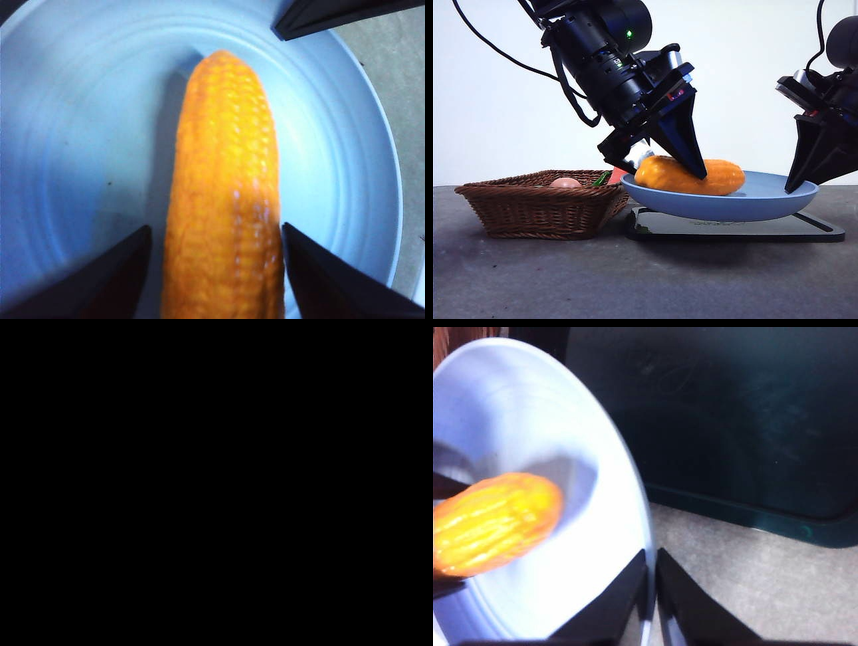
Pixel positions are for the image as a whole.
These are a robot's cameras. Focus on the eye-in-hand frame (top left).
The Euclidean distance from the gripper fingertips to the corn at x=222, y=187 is 2.3 centimeters.
